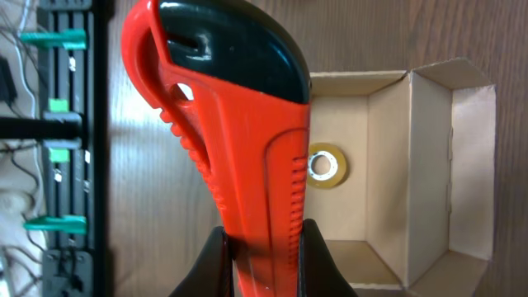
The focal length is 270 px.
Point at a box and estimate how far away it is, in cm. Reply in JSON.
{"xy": [404, 218], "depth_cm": 24.5}
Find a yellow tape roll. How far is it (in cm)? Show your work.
Pixel: (323, 181)
Opposite edges: (327, 143), (327, 188)
Apparent size = 188 − 143 = 45 px
Physical size ≈ 5.5 cm
Depth = focal length × physical size ÷ apparent size = 270 × 5.5 ÷ 45 = 33.0 cm
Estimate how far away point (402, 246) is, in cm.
25.1
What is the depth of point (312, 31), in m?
0.33
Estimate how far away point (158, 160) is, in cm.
35.2
